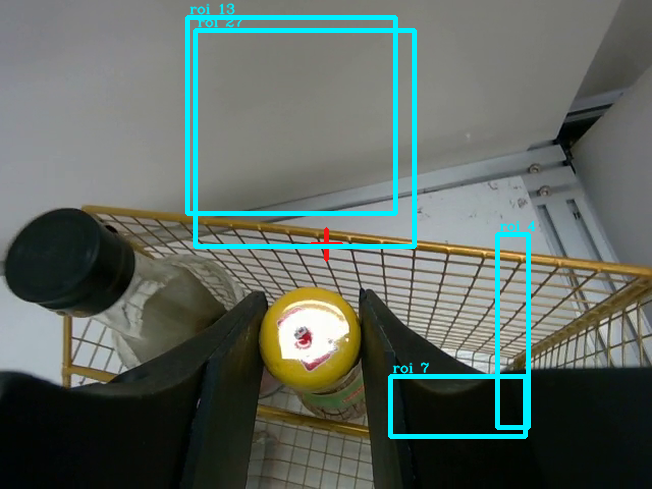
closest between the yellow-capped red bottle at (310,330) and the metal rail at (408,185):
The yellow-capped red bottle
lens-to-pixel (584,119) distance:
46 cm
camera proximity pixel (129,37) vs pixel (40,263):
Pixel (40,263)
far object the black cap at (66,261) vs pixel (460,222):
Pixel (460,222)
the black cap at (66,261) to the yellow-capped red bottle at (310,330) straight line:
8 cm
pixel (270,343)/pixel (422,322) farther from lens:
Pixel (422,322)
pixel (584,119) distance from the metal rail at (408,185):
22 cm
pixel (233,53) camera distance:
30 cm
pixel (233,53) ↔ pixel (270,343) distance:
26 cm
